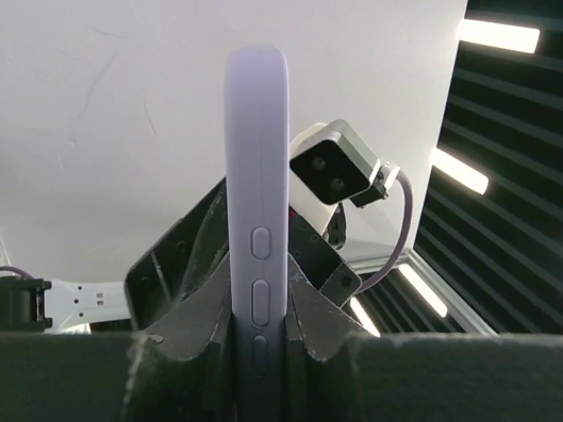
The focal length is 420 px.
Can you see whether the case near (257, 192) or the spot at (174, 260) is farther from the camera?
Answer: the spot at (174, 260)
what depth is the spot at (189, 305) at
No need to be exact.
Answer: 9 centimeters
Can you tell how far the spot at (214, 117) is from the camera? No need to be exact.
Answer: 76 centimeters
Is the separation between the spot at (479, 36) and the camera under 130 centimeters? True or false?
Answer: false
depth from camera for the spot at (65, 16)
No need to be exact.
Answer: 62 centimeters
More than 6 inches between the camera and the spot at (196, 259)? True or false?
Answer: true
